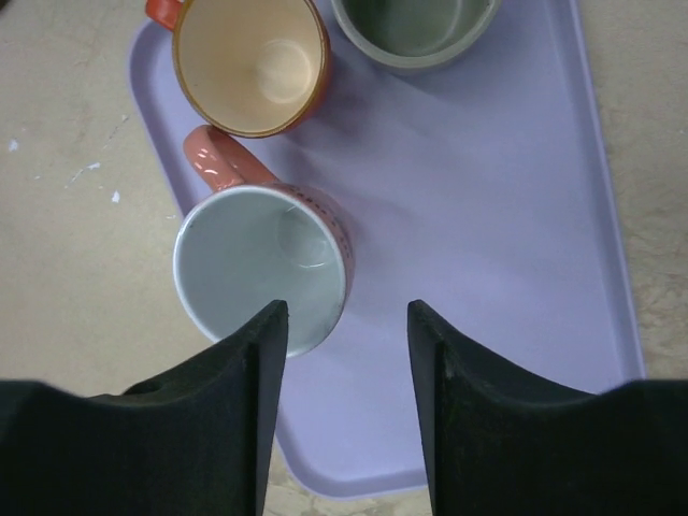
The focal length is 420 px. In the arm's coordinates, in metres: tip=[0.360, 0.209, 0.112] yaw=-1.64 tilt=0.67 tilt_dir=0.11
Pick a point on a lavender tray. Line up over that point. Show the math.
Lavender tray: pixel (467, 171)
Where the gripper would land: (350, 301)
Gap right in the image ≈ 0.050 m
Gap up in the image ≈ 0.046 m
Image right, in the arm's axes = (cos(yaw), sin(yaw)) = (cos(-1.64), sin(-1.64)) = (-0.069, -0.998)
Image up, in the arm's axes = (-sin(yaw), cos(yaw)) = (0.998, -0.069)
Move = gap right × image right + gap up × image up = 0.050 × (-0.069, -0.998) + 0.046 × (0.998, -0.069) = (0.042, -0.053) m
Target = tip + move = (0.360, 0.209) + (0.042, -0.053) = (0.402, 0.156) m
Length of the move = √(0.042² + (-0.053)²) = 0.068 m
Lined up to begin with (within 0.02 m)? 0.068 ≥ 0.02, so no
